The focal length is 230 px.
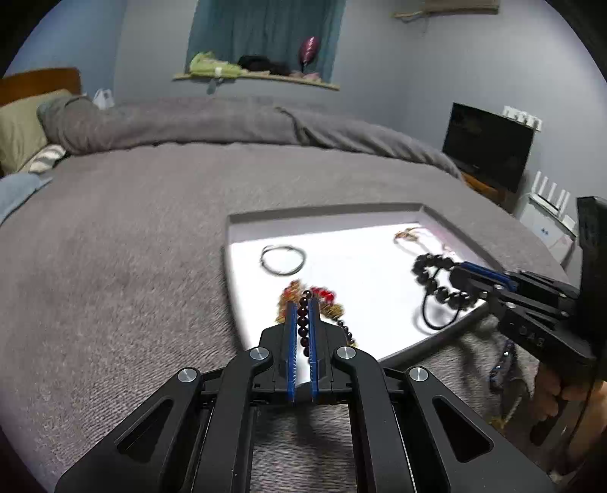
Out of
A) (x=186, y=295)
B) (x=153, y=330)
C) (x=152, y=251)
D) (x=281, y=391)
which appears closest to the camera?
(x=281, y=391)

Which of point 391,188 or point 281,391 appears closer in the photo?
point 281,391

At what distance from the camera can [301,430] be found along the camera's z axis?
0.340ft

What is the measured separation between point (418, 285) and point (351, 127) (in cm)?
69.7

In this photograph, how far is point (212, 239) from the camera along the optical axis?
25.4 centimetres

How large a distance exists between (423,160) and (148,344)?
3.289 feet

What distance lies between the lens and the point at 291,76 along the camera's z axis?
1972 mm

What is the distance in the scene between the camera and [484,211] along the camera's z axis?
50.0 cm

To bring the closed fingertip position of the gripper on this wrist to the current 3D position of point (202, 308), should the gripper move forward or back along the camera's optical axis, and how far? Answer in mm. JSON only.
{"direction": "forward", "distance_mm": 45}

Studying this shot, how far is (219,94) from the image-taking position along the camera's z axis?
1711mm

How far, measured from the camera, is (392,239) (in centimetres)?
29.3

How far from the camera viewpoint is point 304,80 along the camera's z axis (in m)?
1.869

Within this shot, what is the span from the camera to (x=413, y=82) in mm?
1762

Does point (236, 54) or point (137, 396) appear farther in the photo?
point (236, 54)

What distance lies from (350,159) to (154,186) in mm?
523

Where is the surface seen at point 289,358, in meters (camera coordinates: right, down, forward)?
(-0.005, 0.039, 0.077)

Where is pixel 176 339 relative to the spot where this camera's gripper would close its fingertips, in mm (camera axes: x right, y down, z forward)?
(-93, 31, 14)

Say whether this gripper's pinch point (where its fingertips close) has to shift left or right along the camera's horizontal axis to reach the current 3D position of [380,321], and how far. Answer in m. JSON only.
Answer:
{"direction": "right", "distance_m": 0.065}

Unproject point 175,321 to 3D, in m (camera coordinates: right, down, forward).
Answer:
(-0.101, 0.056, 0.159)

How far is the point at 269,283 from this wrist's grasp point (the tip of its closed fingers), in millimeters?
84

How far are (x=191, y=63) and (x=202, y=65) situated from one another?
10.8cm

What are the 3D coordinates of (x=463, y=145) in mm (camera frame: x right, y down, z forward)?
(1148, -759, 1269)

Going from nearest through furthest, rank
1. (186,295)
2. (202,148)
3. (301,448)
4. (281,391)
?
(281,391) < (301,448) < (186,295) < (202,148)

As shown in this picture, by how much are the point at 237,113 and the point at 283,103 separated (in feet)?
1.685

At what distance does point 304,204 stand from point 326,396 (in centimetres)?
31.3

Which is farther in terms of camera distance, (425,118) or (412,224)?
(425,118)

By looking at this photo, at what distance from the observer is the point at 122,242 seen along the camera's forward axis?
0.220m
